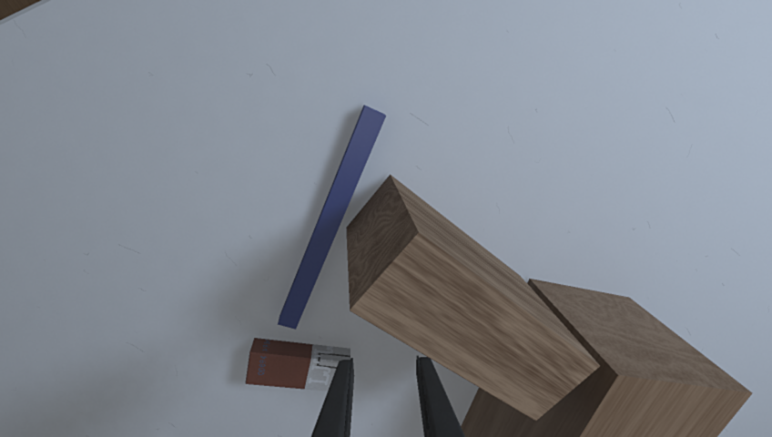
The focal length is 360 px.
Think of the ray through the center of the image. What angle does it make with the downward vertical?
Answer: roughly 23 deg
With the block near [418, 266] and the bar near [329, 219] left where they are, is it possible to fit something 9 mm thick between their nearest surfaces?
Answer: no
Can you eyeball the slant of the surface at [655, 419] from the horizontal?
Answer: roughly 0 deg
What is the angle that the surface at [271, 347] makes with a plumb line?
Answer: roughly 0 deg
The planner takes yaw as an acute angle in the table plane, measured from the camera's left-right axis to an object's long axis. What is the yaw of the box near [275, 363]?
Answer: roughly 14 deg
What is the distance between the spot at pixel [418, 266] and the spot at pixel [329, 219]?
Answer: roughly 71 mm
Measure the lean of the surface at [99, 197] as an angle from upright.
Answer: roughly 90 deg
